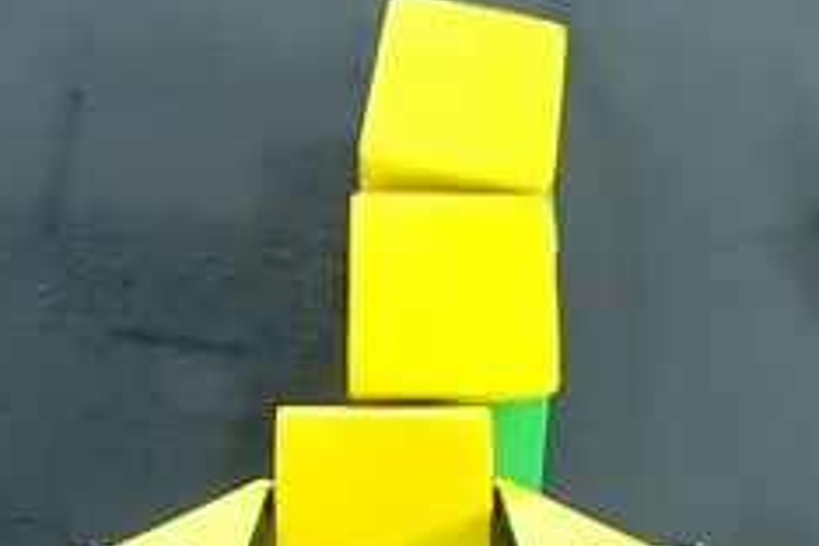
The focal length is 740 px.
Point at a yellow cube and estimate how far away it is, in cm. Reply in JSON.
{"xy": [467, 89], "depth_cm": 11.6}
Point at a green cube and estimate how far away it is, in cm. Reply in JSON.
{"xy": [523, 421], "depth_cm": 11.9}
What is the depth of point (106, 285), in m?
0.20
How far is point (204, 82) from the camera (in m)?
0.21
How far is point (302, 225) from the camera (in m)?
0.20
